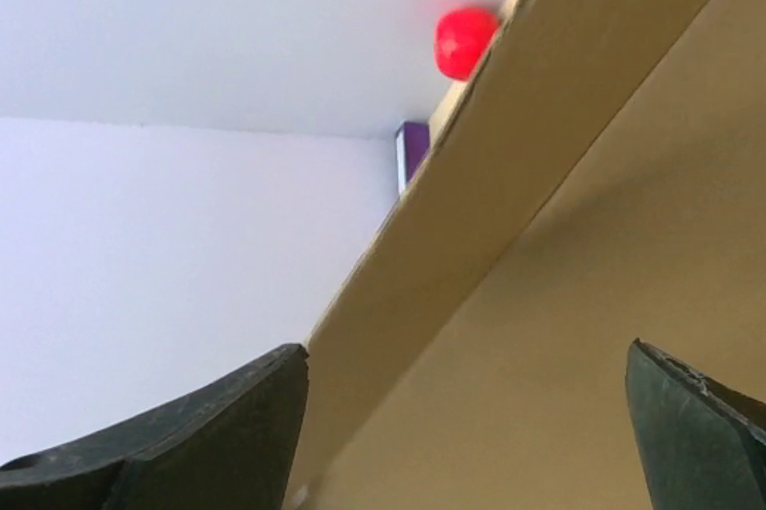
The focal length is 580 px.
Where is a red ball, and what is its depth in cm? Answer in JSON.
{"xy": [465, 31], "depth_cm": 59.2}
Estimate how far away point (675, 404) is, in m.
0.11
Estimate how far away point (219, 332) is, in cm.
76.0
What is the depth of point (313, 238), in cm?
83.4
